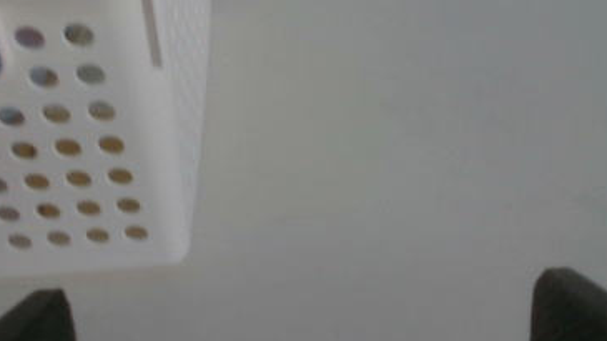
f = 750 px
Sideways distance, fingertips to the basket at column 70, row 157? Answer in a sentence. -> The lateral move that lines the hand up with the basket at column 70, row 157 is 8.2 cm left.
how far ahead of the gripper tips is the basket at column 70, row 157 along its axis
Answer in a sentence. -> For the fingertips to be even with the basket at column 70, row 157, the arm must advance 15.1 cm.
